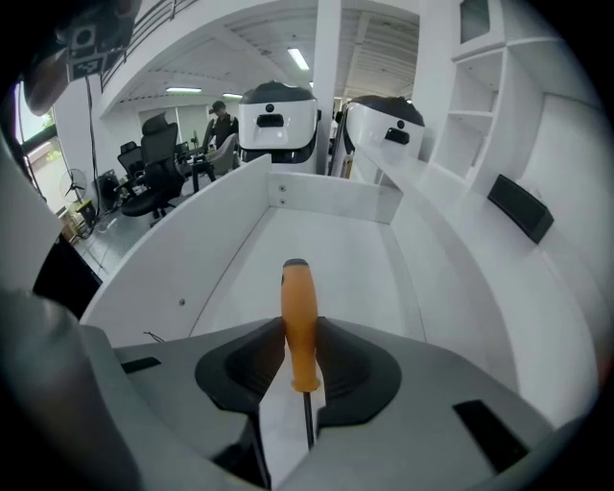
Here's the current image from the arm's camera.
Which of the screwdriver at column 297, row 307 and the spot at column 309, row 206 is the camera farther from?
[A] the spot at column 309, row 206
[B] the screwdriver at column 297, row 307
[A]
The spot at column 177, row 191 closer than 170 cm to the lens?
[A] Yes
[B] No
[A]
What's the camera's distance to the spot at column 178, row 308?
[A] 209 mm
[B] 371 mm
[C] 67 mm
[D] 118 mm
[D]
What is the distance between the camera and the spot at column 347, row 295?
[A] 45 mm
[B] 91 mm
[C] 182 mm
[C]
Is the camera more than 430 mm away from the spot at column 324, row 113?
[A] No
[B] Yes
[B]
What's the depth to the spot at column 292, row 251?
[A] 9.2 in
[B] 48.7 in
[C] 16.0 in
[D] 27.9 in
[A]
